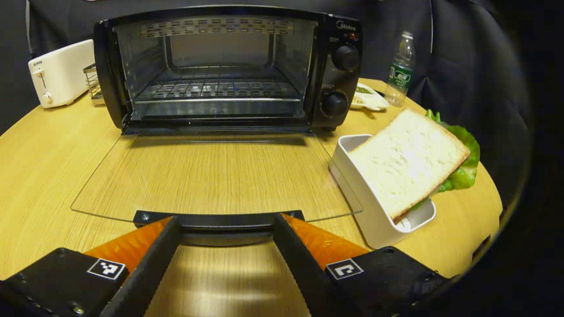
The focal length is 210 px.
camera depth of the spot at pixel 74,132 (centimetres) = 21.1
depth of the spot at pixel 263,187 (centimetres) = 21.8
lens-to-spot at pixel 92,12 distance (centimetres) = 25.4
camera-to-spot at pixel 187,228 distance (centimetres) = 14.0
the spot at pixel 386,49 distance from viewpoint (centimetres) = 62.9
